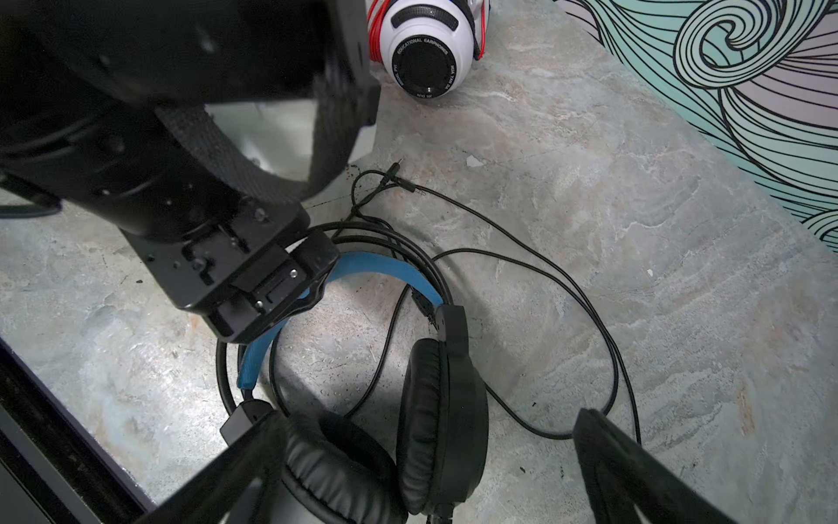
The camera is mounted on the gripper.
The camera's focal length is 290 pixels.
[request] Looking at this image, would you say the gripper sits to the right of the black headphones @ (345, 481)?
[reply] Yep
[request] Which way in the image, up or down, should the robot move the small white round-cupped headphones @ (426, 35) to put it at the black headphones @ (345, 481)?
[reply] down
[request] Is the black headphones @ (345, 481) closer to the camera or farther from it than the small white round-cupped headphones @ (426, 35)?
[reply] closer
